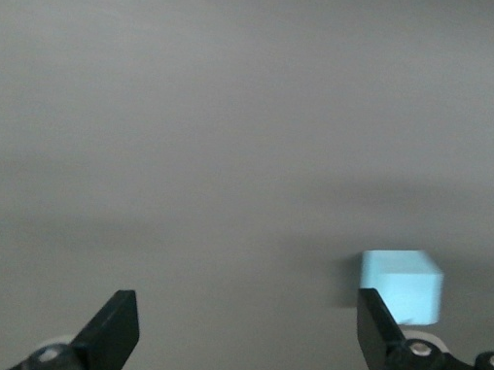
The light blue block is on the left or the right of the end effector? Tell me briefly.
Right, that's it.
Along the tool's pointing axis, how far past the tip is the light blue block? Roughly is fine. Tell me briefly.
Roughly 216 mm ahead of the tips.
